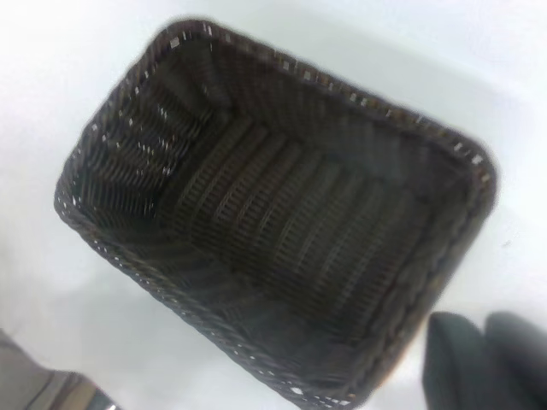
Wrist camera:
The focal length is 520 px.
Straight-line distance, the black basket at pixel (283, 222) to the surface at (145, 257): 0.13 m.
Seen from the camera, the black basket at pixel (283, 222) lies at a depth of 0.48 m.
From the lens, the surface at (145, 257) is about 0.42 m away.
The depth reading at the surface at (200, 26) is 0.44 m.
